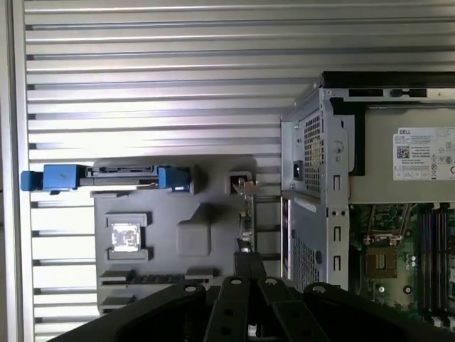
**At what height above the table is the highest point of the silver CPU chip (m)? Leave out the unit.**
0.020

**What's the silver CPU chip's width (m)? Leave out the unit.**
0.036

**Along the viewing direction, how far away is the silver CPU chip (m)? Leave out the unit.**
0.359

